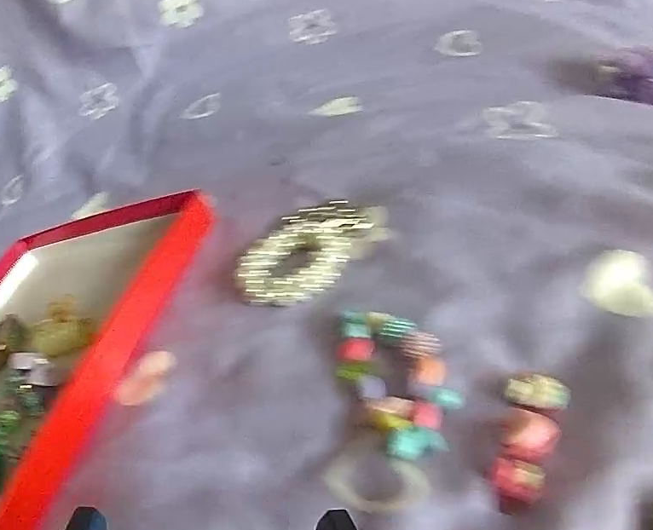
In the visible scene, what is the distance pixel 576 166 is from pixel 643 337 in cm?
12.7

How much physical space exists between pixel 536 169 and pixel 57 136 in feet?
1.588

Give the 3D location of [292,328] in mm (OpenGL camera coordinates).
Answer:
(-16, -31, -256)

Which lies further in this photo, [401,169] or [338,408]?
[401,169]

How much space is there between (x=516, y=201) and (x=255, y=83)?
0.292m

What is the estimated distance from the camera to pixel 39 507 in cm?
19.4

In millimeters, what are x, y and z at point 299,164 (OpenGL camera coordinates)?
(-17, 72, -370)

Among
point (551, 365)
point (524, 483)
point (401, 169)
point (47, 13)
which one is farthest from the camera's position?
point (47, 13)

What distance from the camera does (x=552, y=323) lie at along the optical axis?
21.4cm

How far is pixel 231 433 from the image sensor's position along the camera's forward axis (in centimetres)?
21.3

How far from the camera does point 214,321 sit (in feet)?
0.913

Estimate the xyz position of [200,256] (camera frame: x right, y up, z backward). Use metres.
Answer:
(-0.080, 0.007, -0.333)

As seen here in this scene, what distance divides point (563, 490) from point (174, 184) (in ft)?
1.199

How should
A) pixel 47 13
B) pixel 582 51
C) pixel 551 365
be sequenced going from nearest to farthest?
pixel 551 365
pixel 582 51
pixel 47 13

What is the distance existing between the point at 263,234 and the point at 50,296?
7.14 inches

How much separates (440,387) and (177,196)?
23.4 cm

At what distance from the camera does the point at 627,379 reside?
0.181 metres

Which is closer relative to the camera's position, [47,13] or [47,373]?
[47,373]

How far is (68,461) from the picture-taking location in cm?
21.6

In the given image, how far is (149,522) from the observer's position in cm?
18.0

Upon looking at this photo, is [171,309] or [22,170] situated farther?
[22,170]

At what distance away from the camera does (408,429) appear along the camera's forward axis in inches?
7.33

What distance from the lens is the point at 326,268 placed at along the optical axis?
27.5 cm
